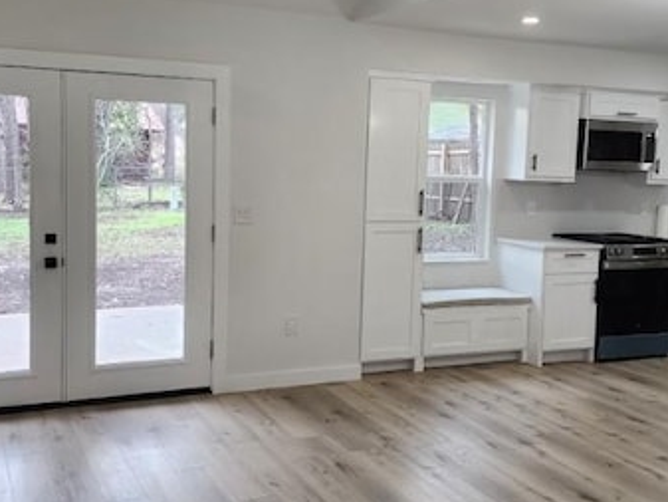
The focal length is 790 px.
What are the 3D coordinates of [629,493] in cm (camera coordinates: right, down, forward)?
(141, 115, 378)

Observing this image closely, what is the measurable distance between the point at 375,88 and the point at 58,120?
2097 millimetres

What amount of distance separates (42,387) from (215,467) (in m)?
1.43

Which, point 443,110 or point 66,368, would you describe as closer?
point 66,368

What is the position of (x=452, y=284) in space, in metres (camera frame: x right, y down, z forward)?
(0.96, 0.27, 6.34)

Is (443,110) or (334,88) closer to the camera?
(334,88)

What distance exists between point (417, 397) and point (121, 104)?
104 inches

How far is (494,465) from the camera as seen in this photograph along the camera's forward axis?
13.4 ft

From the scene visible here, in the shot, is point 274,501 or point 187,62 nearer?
point 274,501

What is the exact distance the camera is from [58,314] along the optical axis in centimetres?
475

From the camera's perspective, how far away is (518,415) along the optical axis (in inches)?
192

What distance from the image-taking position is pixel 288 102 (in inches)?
203

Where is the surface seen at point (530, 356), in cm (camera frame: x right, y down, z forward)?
(154, 82, 617)

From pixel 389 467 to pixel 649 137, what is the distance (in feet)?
13.0

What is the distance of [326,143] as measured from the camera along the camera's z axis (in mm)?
5316

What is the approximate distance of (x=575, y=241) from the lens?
20.9ft

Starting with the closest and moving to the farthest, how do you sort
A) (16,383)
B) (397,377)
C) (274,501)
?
(274,501)
(16,383)
(397,377)

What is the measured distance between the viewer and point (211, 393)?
17.0 feet

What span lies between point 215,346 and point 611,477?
252cm

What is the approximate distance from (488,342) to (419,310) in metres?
0.66

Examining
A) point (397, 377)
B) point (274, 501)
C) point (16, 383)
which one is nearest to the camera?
point (274, 501)

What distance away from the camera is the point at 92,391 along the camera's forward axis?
491cm

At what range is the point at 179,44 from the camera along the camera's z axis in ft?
16.0
